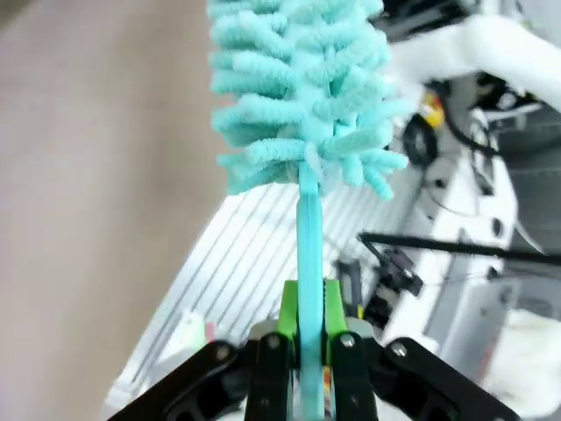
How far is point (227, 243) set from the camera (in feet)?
1.876

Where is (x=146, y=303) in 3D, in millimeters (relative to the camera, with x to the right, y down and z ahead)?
(-169, 110, 364)

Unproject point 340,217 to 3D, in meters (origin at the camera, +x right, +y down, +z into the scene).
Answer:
(0.135, 0.003, 0.714)

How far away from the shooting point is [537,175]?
2.233 meters

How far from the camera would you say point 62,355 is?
11.91 inches

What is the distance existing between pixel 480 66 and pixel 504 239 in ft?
2.856

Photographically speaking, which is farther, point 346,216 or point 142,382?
point 346,216

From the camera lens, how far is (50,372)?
291mm

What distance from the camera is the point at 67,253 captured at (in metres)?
0.310

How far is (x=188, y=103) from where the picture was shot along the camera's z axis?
1.237 ft

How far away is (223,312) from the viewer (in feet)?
1.864

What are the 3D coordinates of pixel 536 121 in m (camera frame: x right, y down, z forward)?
(2.698, -0.996, 2.483)

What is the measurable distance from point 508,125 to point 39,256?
3.794 m

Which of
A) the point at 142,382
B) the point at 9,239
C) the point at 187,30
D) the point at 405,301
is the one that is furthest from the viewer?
the point at 405,301

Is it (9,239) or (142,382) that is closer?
(9,239)

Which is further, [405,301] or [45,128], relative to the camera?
[405,301]

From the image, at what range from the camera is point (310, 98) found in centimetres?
8.9

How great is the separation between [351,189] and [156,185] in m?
0.485

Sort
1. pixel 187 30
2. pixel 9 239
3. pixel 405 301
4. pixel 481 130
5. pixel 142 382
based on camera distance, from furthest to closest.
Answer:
1. pixel 481 130
2. pixel 405 301
3. pixel 142 382
4. pixel 187 30
5. pixel 9 239

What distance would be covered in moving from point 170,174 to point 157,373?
0.361 m

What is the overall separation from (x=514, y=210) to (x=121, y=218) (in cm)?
141.7

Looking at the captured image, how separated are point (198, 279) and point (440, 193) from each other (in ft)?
2.209

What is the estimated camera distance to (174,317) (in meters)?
0.519
